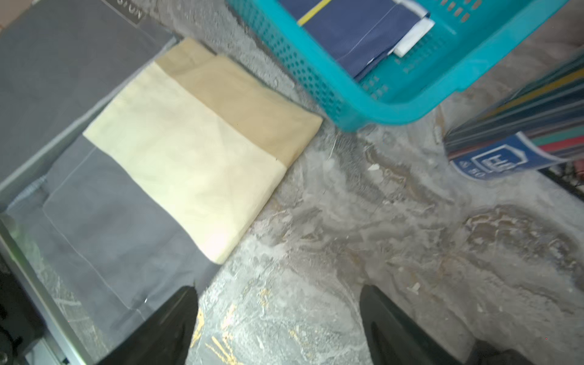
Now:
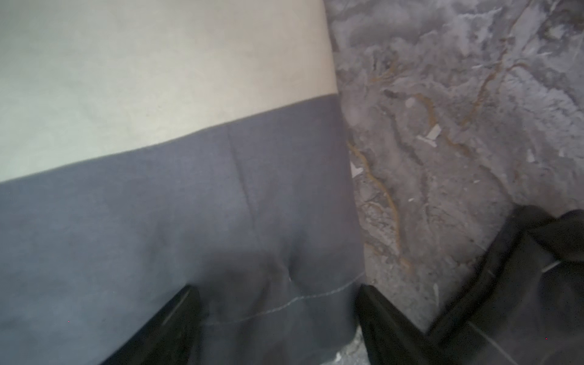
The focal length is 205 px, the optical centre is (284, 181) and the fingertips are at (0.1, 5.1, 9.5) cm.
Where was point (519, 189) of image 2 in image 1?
[476, 328]
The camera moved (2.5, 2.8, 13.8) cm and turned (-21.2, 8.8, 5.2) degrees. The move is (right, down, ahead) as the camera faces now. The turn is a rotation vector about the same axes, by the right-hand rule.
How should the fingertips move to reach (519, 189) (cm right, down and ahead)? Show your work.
Same point in image 1: (476, 328)
Lens distortion: small
With the camera's turn undone = (476, 328) rotated by (21.2, -8.8, -5.2) degrees = (409, 213)
Disparity in x = 409 - 519 = -110 px
Pixels from centre = 409 - 284 = 125 px
Depth = (focal length × move right - pixels from centre × move ahead) / disparity = (205 × 2.5 - 125 × 13.8) / (-110) = (512.5 - 1725) / (-110) = -1212.5 / (-110) = 11.0 cm
Right of the camera = (x - centre x) × depth / focal length = (519 - 284) × 11.0 / 205 = 12.6 cm
Down from the camera = (y - centre y) × depth / focal length = (189 - 181) × 11.0 / 205 = 0.4 cm
Offset = (right, down, depth) - fingertips = (12.6, 0.4, 11.0) - (0.1, 5.1, 9.5) = (12.5, -4.7, 1.5) cm
Between the fingers? no
